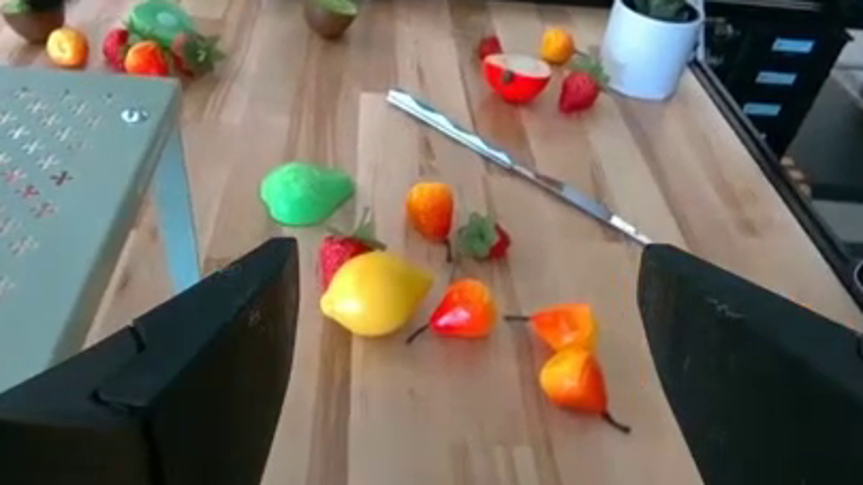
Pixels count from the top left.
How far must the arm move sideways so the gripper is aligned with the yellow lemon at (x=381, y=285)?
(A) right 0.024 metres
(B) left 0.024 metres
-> (B)
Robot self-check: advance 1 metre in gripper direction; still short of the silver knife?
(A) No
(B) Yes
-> (A)
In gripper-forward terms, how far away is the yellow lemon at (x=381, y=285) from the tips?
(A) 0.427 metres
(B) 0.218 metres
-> (B)
